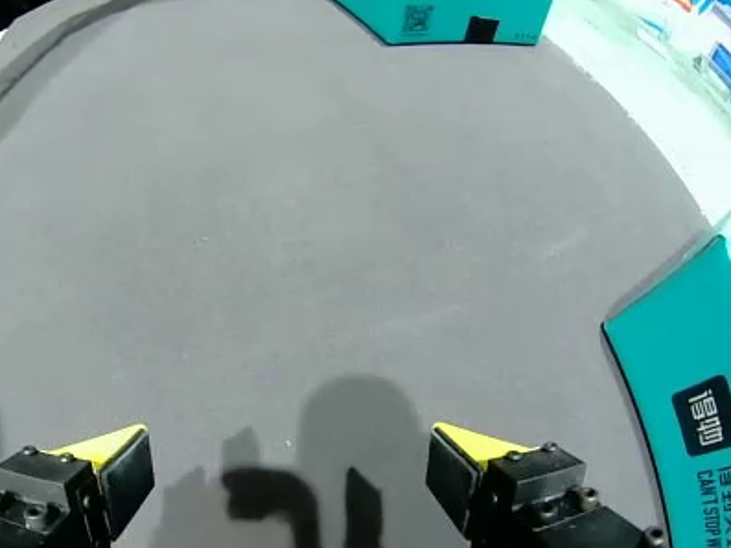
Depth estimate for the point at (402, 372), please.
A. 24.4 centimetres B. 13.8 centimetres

A

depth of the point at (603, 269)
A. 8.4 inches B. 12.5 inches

B

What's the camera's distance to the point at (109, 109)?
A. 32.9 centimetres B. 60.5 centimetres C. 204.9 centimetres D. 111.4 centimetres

A

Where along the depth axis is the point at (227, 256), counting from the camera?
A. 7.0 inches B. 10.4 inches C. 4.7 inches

B

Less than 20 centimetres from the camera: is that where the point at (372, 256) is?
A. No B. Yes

A

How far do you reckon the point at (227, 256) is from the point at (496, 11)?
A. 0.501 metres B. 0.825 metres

A

